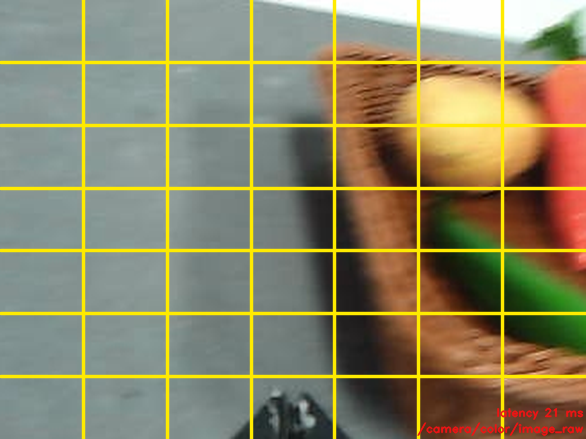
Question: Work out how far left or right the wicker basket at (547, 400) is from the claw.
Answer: Right 8.0 cm

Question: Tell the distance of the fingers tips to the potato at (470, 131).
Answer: About 31.3 cm

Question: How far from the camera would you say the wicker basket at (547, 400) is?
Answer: About 25.5 cm

